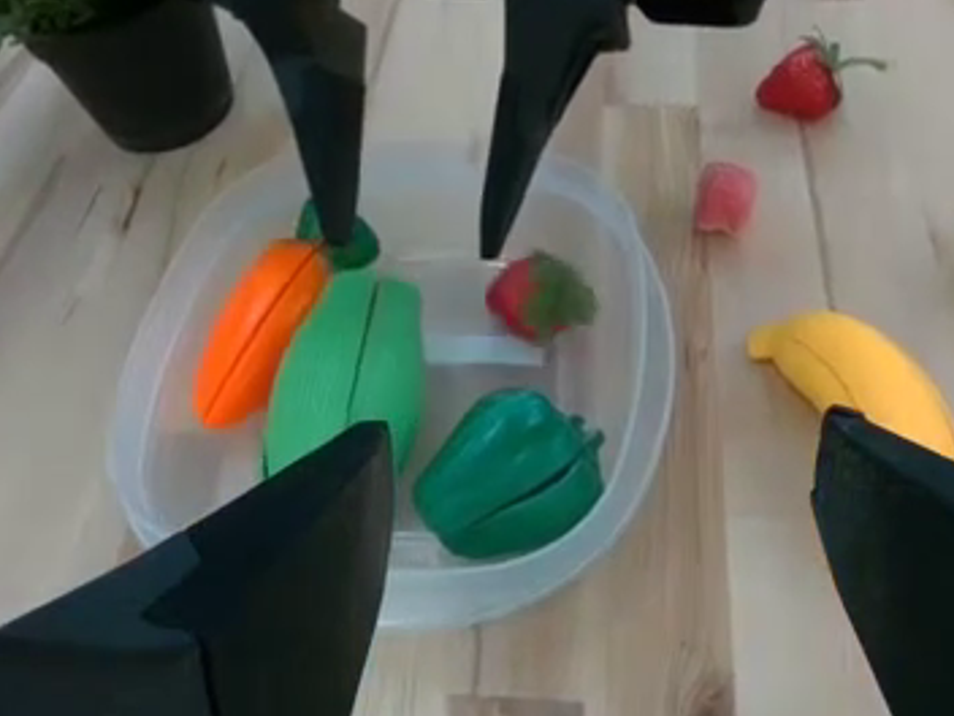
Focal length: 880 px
- From which side should air be blown at the orange carrot to move it away from the photo's middle, right or left?
- Right.
- If someone wants to set a spoon beside the orange carrot on the side opposite the gripper, which side, right or left, in the camera's view should they use?
- Left.
